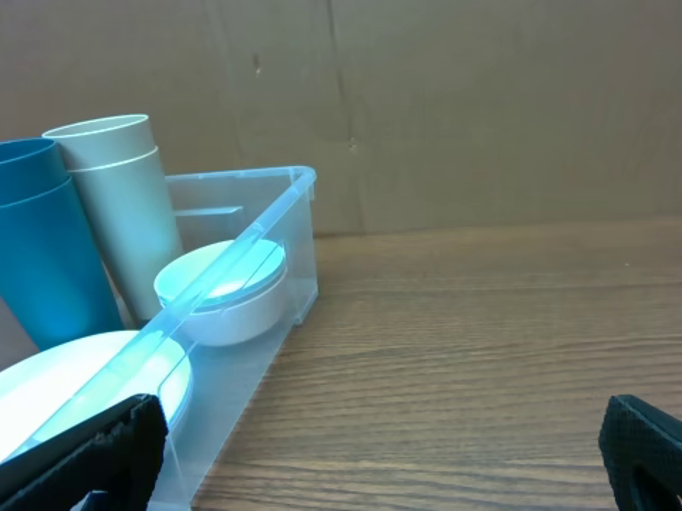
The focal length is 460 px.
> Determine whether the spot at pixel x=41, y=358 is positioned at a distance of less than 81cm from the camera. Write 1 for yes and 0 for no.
1
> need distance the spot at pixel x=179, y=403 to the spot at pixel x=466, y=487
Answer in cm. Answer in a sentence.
The direct distance between the spot at pixel x=179, y=403 and the spot at pixel x=466, y=487 works out to 17.7cm.
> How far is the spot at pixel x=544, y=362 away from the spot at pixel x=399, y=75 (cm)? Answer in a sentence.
The actual distance between the spot at pixel x=544, y=362 and the spot at pixel x=399, y=75 is close to 36.5cm.
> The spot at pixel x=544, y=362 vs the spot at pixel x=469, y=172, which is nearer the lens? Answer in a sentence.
Comparing the spot at pixel x=544, y=362 and the spot at pixel x=469, y=172, the smaller distance from the camera belongs to the spot at pixel x=544, y=362.
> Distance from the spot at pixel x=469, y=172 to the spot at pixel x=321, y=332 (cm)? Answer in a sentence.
A straight line from the spot at pixel x=321, y=332 to the spot at pixel x=469, y=172 would be 28.8cm long.
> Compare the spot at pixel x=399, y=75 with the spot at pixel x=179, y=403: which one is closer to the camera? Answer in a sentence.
Between the spot at pixel x=179, y=403 and the spot at pixel x=399, y=75, the nearer to the camera turns out to be the spot at pixel x=179, y=403.
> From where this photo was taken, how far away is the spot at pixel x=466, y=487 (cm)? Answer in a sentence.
The spot at pixel x=466, y=487 lies at roughly 27.5cm from the camera.
